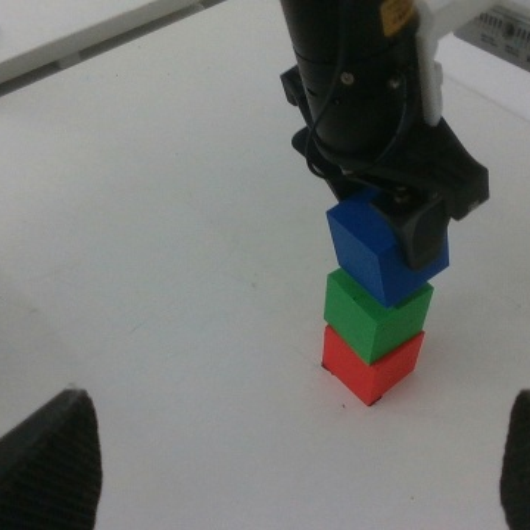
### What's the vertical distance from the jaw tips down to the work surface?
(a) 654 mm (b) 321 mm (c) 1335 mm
(b) 321 mm

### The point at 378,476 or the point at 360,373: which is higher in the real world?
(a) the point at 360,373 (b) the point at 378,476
(a) the point at 360,373

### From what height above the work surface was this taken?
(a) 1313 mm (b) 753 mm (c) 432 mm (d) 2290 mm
(c) 432 mm

